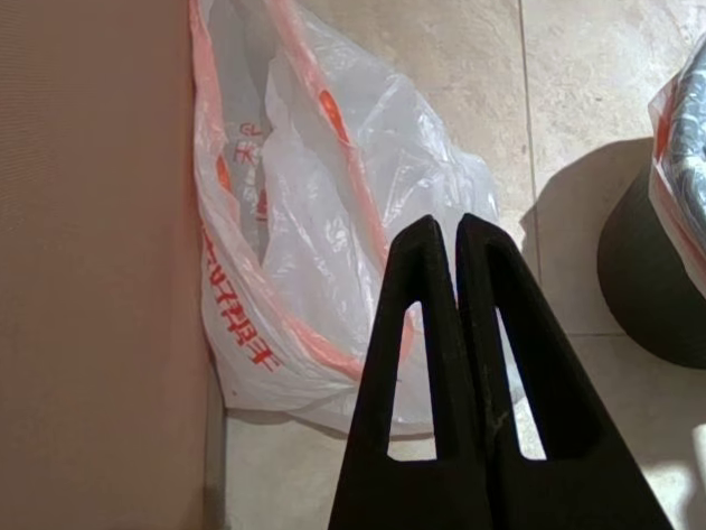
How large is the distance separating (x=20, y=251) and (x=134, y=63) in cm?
16.8

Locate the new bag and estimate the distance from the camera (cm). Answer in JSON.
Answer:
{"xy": [317, 197], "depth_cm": 58.2}

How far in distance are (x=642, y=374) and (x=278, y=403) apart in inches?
14.25

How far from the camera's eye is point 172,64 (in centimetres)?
49.3

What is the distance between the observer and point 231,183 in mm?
544

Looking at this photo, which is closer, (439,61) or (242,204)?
(242,204)

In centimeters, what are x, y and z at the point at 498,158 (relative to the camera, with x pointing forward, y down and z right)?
(76.9, -11.3, 15.3)

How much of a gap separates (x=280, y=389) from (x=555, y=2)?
1.876ft

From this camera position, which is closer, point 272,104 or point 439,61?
point 272,104

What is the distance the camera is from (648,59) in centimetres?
81.0

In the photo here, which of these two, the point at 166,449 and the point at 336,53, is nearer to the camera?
the point at 166,449

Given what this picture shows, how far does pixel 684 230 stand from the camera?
1.444 ft

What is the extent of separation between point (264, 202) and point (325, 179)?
0.169 ft

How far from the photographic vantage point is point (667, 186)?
44.7cm

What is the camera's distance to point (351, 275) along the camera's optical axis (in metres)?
0.577

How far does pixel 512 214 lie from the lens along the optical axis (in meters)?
0.748

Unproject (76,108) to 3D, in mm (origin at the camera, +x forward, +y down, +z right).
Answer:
(344, -73, -128)

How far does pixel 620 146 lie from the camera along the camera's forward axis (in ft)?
2.540

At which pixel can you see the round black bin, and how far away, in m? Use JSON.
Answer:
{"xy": [665, 308], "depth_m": 0.600}
